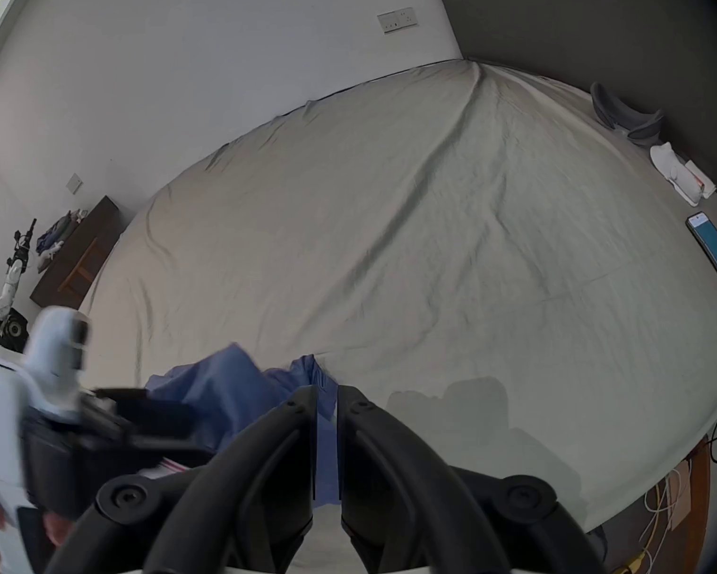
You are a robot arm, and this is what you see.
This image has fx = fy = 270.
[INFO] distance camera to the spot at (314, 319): 12.1 inches
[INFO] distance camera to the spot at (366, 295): 12.0 inches
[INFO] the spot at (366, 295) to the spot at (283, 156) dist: 23.7 inches
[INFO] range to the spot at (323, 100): 41.1 inches
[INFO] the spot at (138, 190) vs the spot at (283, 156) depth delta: 21.1 inches
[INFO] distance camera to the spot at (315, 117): 34.4 inches
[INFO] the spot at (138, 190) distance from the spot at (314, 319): 68.9 inches
